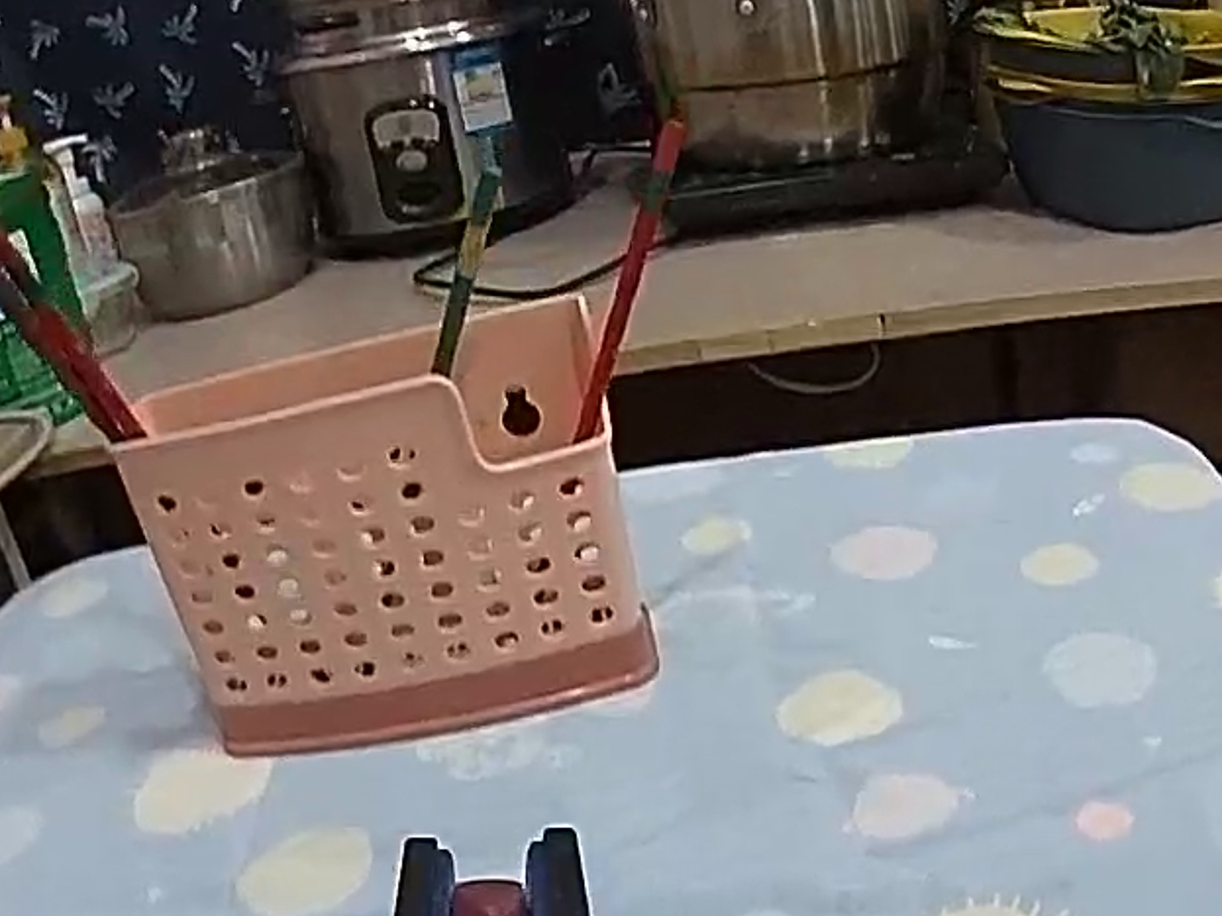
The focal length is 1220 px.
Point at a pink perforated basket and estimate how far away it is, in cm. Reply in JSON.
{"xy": [391, 558], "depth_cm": 45.8}
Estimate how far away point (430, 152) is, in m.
0.986
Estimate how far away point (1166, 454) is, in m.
0.551
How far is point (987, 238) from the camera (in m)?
0.808
